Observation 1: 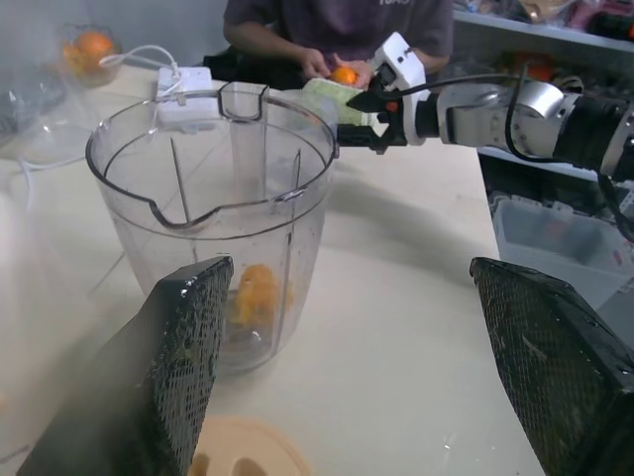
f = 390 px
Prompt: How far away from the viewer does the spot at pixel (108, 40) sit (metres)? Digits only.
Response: 0.668

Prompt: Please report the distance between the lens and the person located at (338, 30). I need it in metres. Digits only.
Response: 0.864

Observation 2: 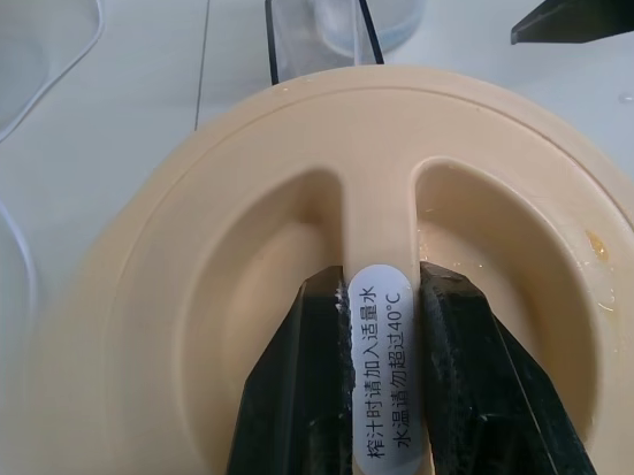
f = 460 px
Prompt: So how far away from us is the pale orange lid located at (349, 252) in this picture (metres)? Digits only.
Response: 0.096

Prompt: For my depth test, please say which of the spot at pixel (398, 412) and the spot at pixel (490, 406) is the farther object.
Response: spot at pixel (398, 412)

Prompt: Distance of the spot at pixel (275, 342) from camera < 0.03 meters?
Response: no

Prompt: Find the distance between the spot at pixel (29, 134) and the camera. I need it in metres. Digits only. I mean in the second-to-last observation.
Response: 0.477

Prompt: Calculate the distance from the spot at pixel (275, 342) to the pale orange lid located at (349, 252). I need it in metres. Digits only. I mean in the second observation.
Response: 0.031

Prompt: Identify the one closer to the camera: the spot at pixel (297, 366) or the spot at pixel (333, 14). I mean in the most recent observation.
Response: spot at pixel (297, 366)

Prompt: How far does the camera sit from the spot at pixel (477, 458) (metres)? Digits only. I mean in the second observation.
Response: 0.061

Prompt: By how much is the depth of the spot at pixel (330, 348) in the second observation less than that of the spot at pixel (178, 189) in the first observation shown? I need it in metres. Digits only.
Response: 0.197

